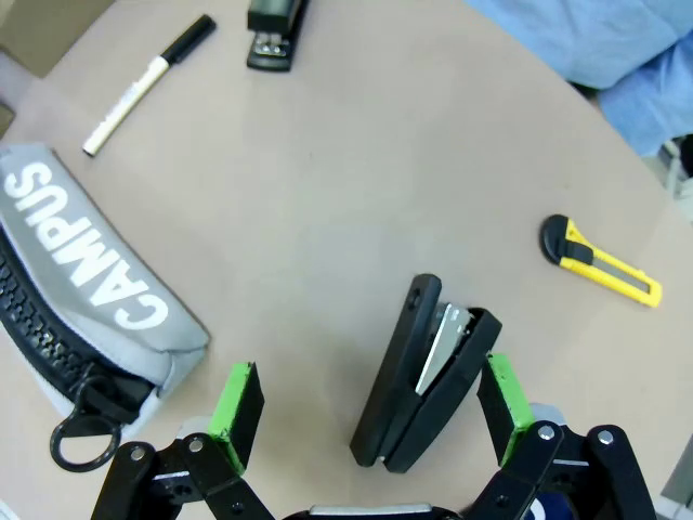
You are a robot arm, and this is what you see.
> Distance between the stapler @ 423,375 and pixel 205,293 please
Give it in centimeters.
14.3 centimeters
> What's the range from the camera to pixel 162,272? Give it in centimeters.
23.5 centimeters
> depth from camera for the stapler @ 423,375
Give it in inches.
8.6 inches
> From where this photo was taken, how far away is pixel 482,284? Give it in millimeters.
260 millimeters
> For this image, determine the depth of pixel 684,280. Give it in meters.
0.288 meters
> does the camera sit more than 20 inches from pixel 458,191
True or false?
false
